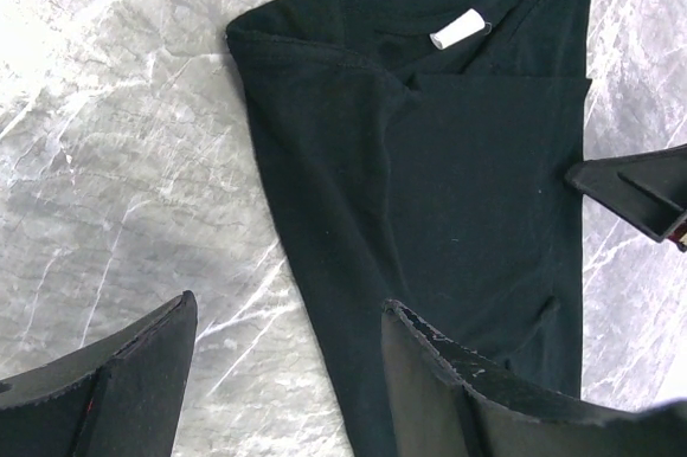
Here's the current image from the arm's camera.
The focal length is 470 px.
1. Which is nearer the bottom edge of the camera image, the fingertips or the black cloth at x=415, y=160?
The fingertips
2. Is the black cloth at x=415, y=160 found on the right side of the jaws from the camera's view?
Yes
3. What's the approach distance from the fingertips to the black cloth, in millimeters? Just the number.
141
